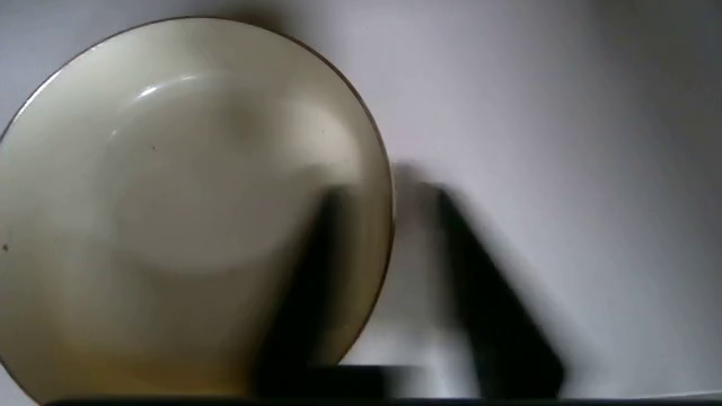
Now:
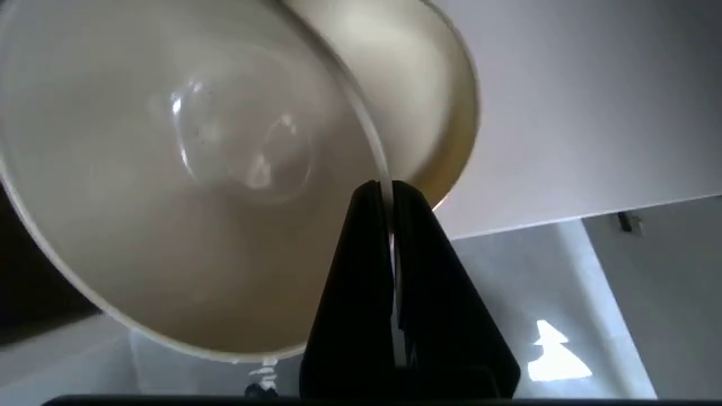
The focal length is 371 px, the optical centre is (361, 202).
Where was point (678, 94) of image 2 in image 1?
[680, 225]
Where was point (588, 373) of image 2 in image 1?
out of view
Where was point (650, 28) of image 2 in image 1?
[642, 136]
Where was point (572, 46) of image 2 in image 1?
[546, 144]
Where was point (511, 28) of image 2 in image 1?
[471, 110]
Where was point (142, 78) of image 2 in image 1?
out of view
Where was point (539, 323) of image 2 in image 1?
out of view
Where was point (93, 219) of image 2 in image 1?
out of view
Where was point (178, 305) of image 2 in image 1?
out of view
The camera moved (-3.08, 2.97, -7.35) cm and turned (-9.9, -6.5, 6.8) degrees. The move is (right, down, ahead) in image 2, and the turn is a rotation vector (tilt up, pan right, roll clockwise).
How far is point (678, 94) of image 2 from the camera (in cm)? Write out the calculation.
In image 1: (680, 225)
Lens distortion: small
Corrected for the turn = (680, 225) rotated by (9.9, 6.5, -6.8) degrees = (763, 114)
Shift in x = 763 − 678 = 85 px
Pixels from centre = 763 − 361 = 402 px
Depth = (focal length × move right − pixels from centre × move ahead) / shift = (371 × (-3.08) − 402 × (-7.35)) / 85 = (-1142.68 − (-2954.7)) / 85 = 1812.02 / 85 = 21.3 cm
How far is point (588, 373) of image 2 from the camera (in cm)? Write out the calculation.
In image 1: out of view, so can't triangulate
Depth by eye ≈ 59.5 cm
